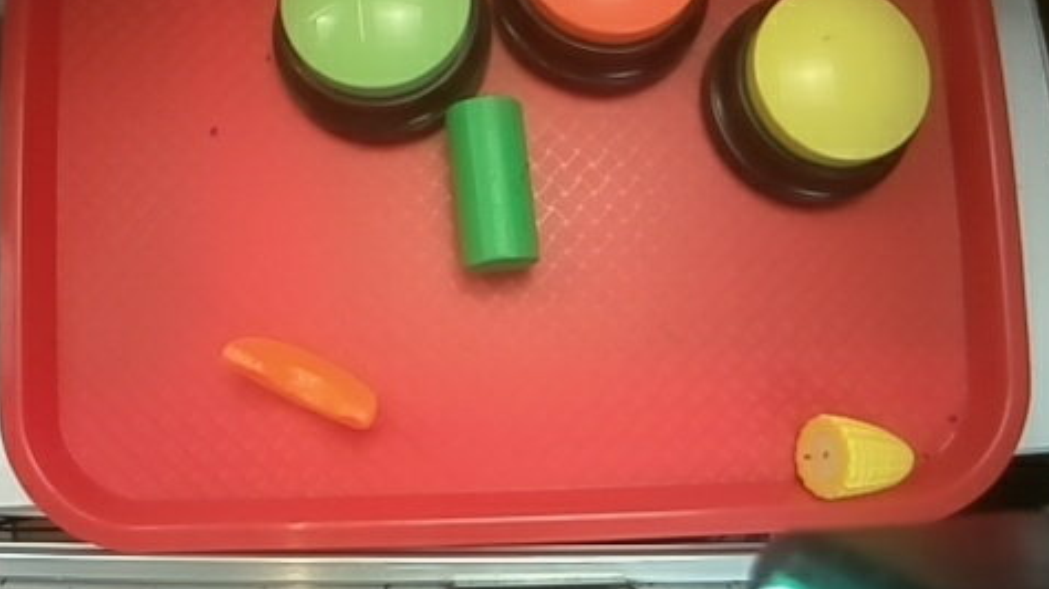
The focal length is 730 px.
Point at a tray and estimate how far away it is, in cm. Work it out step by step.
Position in the image: (113, 291)
Endpoints: (1, 199), (1014, 199)
Apparent size = 1014 - 1 = 1013 px
Actual size ≈ 40.7 cm
Depth = focal length × actual size / apparent size = 730 × 40.7 / 1013 = 29.3 cm
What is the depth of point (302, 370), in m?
0.273
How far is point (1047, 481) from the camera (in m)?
0.304
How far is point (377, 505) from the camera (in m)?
0.285
